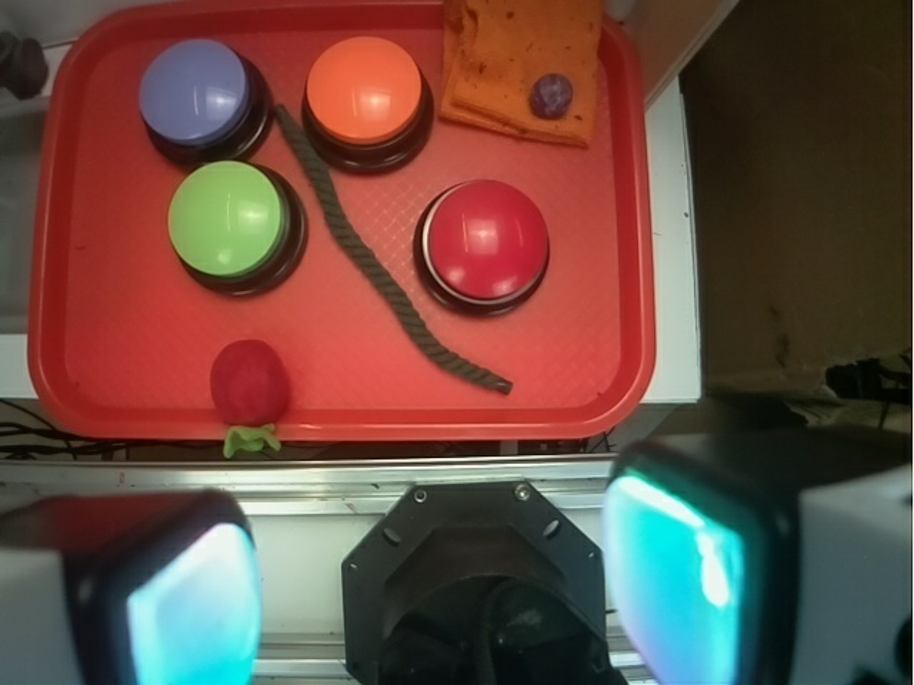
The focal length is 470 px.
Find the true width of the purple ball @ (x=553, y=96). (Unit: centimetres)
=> 2.6 centimetres
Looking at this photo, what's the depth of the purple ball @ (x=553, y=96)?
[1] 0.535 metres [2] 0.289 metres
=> 2
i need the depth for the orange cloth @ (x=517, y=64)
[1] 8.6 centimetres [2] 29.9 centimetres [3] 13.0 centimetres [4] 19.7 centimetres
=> 2
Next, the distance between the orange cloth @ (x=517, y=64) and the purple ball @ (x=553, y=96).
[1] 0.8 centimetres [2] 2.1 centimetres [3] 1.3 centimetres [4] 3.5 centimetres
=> 4
